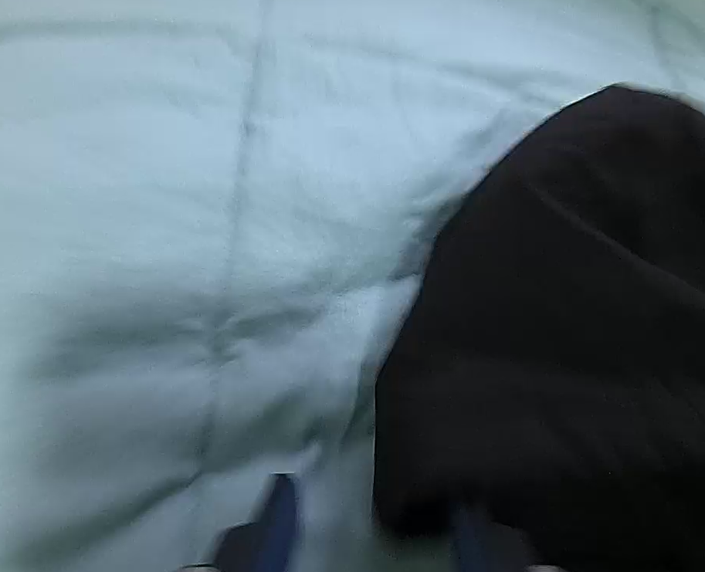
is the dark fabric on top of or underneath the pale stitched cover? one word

on

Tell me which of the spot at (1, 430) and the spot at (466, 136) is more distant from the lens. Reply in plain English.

The spot at (466, 136) is deeper.

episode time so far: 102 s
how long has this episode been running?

The episode has been running for 102 s.

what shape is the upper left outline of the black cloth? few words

a rounded, sloping curve

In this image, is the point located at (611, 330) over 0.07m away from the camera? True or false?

true

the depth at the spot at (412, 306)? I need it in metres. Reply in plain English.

The spot at (412, 306) sits about 0.162m away.

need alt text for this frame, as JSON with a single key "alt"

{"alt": "Wrist camera view of black cloth lying on a pale quilted cover, with two gripper fingertips at the bottom edge"}

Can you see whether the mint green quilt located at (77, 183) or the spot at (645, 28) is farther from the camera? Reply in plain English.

Farther: the spot at (645, 28)

